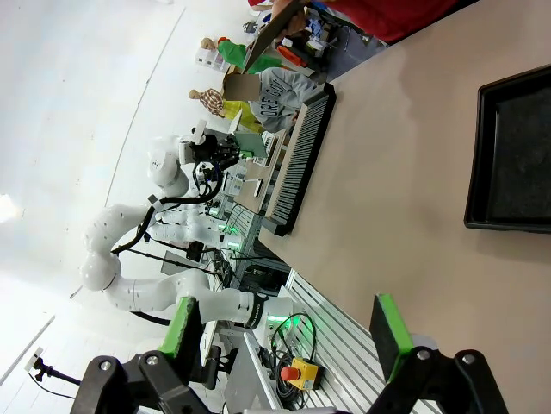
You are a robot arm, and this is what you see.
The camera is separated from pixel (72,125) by 4.2 meters.
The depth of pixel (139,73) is 4.5 meters.
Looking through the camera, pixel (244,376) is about 1.1 meters away.
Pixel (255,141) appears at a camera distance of 1.0 meters.
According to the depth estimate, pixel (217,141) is 0.9 meters from the camera.
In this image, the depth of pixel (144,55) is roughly 4.4 meters.
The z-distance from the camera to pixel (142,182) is 4.8 meters.
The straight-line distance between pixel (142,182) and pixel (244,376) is 4.4 meters.
